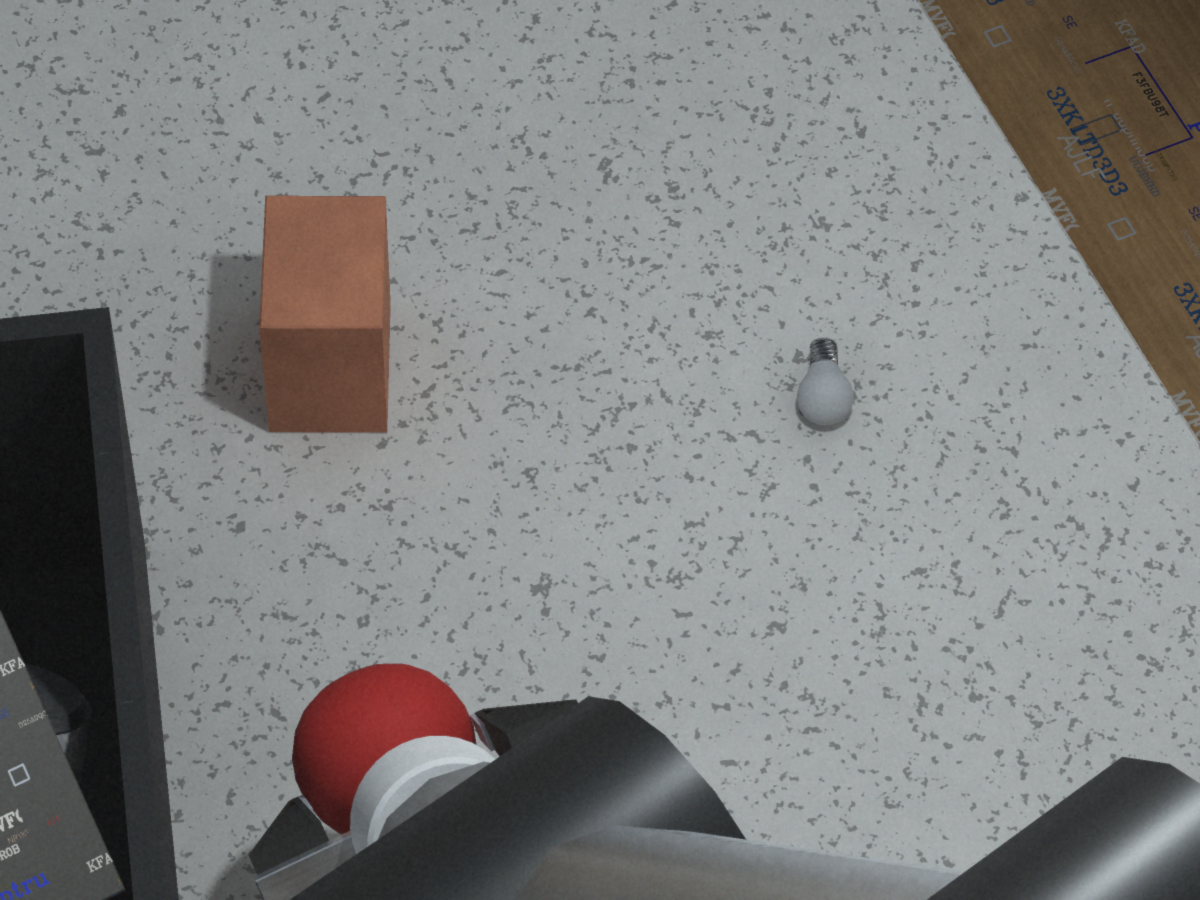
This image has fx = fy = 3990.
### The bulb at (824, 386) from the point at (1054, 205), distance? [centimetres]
97 centimetres

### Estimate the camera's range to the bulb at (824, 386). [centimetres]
166 centimetres

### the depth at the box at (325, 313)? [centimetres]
160 centimetres

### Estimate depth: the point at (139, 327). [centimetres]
169 centimetres

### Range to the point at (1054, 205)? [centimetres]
260 centimetres

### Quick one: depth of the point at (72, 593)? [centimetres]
162 centimetres

